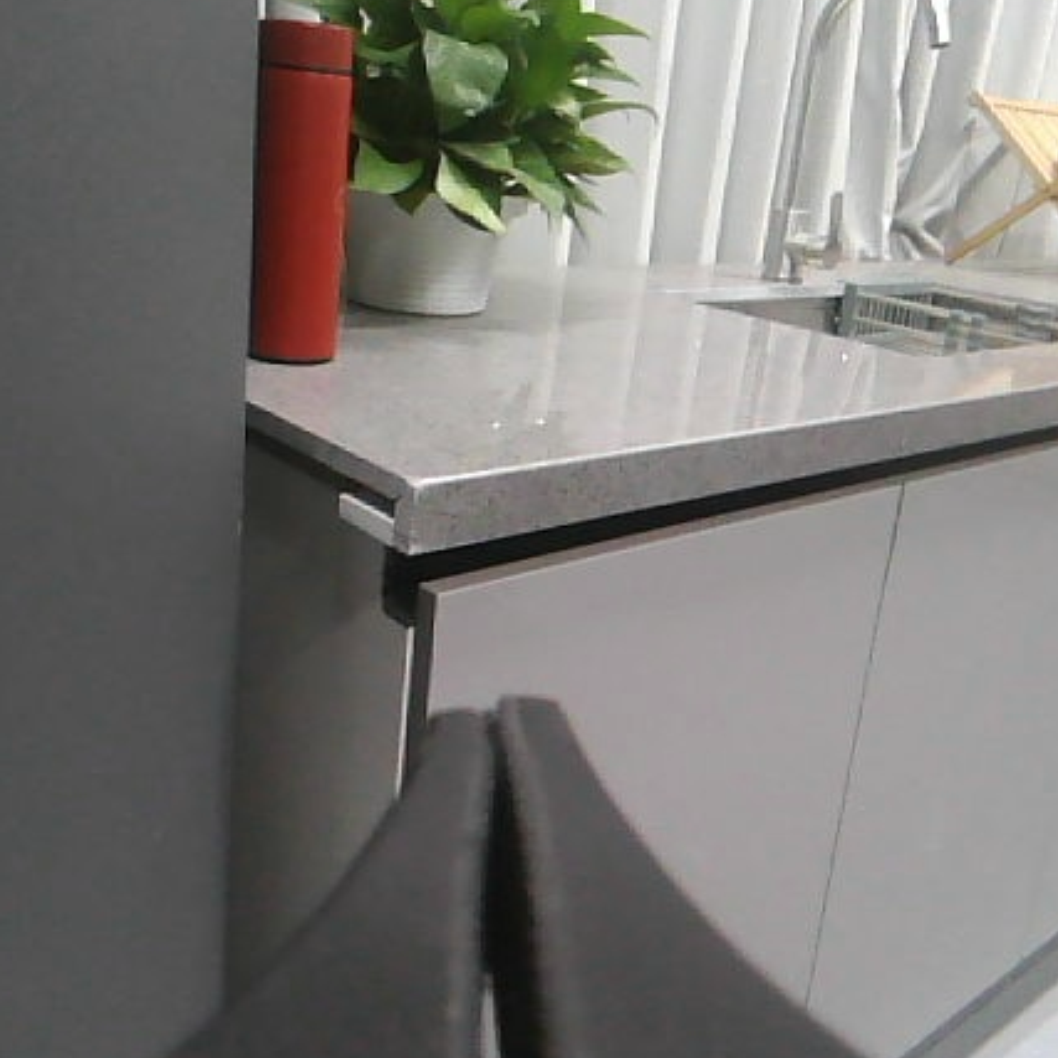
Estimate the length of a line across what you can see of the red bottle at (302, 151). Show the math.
True size ≈ 23.0 cm
Endpoints: (295, 361), (307, 24)
Size in the image = √((307 − 295)² + (361 − 24)²) = 337 px
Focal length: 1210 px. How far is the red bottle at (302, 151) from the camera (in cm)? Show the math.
Depth = focal length × true size ÷ size in the image = 1210 × 23.0 ÷ 337 = 82.6 cm
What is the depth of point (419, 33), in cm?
102.9
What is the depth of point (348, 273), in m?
1.147
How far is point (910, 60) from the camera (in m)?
1.946
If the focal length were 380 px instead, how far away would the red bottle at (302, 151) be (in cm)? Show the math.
Depth = focal length × true size ÷ size in the image = 380 × 23.0 ÷ 337 = 25.9 cm
